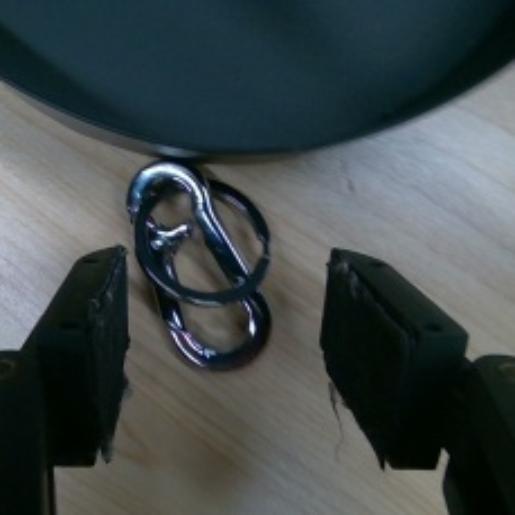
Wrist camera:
Could you estimate how far the small shiny silver carabiner clip is from the camera?
Roughly 10.9 centimetres from the viewpoint.
Do you know how wide the small shiny silver carabiner clip is?
roughly 2.9 centimetres
Okay, and how long is the small shiny silver carabiner clip?
around 4.7 centimetres
